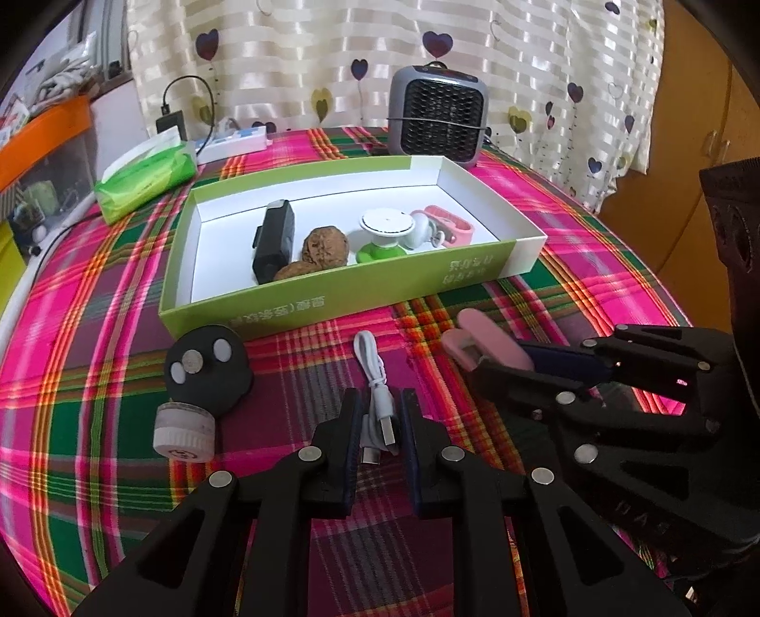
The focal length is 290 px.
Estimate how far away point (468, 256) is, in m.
0.16
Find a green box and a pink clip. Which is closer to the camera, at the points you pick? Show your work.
Green box: pixel (209, 284), depth ≈ 16.6 cm
Pink clip: pixel (479, 339), depth ≈ 12.6 cm
Compare the depths: 12.6 < 16.6
Closer to the camera: pink clip
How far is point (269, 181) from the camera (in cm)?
21.3
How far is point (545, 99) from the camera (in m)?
0.49
